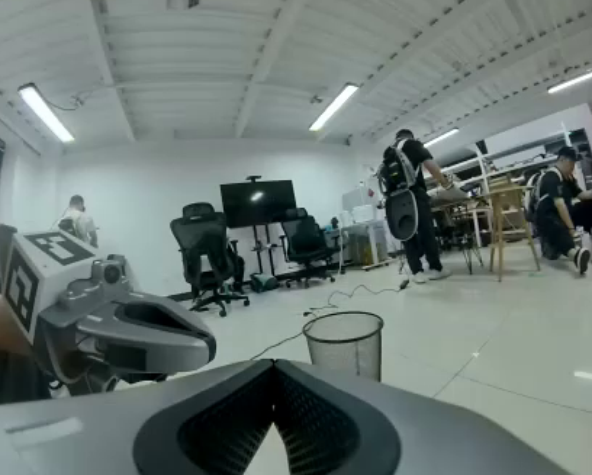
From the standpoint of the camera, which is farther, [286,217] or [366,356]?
[286,217]

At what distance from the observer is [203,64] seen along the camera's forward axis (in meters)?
2.192

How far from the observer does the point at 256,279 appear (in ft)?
10.114

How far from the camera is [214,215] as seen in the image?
6.536ft

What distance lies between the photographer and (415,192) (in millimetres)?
1895

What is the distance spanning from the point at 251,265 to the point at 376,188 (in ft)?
9.583

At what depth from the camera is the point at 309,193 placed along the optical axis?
4.225 meters

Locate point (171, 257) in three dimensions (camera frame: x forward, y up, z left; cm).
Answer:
(308.5, -29.0, 192.4)

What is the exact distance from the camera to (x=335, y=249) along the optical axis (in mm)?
3459

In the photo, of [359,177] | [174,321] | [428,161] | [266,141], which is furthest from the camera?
[359,177]

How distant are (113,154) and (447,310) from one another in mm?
4611

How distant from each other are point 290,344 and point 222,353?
0.382 metres

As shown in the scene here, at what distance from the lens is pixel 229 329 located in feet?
4.887

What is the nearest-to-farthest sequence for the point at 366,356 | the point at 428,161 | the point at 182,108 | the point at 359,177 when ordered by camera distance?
the point at 366,356
the point at 428,161
the point at 182,108
the point at 359,177

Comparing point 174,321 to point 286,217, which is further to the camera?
point 286,217

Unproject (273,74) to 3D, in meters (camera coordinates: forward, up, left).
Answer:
(2.678, 2.242, 0.271)

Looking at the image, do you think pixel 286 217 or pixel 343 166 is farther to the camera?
pixel 343 166

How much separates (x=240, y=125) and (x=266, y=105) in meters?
0.560

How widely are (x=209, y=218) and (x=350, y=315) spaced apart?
168.4 centimetres

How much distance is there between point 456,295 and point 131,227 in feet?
13.175

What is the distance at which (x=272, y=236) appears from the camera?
3.673m

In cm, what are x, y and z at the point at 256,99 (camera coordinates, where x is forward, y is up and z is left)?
(297.2, 205.1, 55.6)

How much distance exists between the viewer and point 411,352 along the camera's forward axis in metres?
0.803
